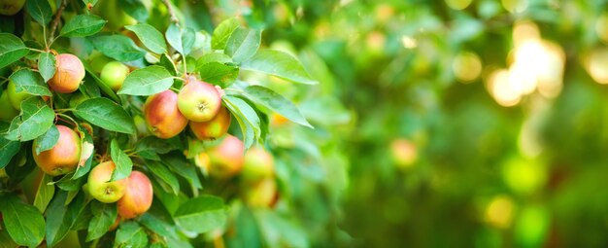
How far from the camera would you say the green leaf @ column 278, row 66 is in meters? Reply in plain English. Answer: Estimated at 1.33 m.
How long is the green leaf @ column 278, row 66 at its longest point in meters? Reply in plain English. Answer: I'd put the green leaf @ column 278, row 66 at 0.10 m.
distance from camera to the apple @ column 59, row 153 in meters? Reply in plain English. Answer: The apple @ column 59, row 153 sits about 1.22 m away.
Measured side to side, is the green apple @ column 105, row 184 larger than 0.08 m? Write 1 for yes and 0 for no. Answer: 0
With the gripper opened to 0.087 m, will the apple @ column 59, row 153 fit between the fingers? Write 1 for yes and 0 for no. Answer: 1
